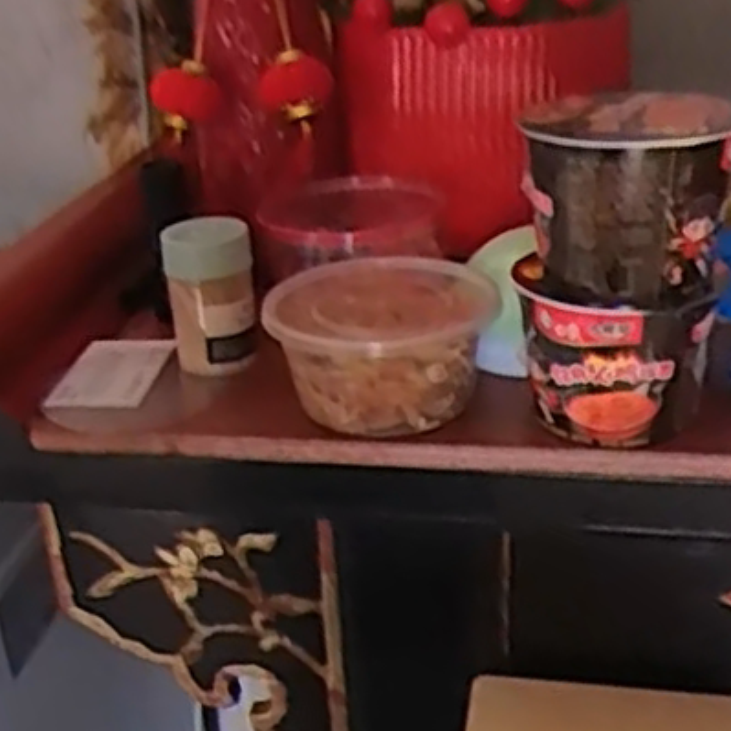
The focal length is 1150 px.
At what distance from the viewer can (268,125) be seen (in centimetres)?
70.2

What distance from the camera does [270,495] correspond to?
0.602 m

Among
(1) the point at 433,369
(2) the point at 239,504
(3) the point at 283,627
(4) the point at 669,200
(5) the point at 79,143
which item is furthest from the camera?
(5) the point at 79,143

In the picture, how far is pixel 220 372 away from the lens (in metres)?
0.644

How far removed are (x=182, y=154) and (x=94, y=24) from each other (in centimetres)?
39.9

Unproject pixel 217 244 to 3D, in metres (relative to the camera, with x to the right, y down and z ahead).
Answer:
(-0.081, -0.066, 0.627)

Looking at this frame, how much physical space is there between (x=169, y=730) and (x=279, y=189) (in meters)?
0.930

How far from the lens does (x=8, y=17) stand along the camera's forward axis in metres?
1.145

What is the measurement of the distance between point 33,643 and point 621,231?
605mm

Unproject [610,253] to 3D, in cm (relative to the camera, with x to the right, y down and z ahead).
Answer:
(10.7, -4.8, 50.7)

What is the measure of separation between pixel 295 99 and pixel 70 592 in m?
0.335

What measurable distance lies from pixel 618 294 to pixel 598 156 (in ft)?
0.216

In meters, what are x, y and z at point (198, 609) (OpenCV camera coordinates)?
(-0.101, 0.148, 0.689)

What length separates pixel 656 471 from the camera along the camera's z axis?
0.547m

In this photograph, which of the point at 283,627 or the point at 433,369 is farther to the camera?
the point at 283,627

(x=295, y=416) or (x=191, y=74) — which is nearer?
(x=295, y=416)

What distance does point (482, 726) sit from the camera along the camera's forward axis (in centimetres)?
61.5

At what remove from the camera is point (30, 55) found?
1.169 m

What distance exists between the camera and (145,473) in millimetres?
612

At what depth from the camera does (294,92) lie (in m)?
0.708

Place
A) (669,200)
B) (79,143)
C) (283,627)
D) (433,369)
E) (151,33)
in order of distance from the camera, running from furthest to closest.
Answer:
1. (79,143)
2. (151,33)
3. (283,627)
4. (433,369)
5. (669,200)

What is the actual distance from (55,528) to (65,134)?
59.9cm

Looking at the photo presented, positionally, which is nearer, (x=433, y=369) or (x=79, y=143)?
(x=433, y=369)
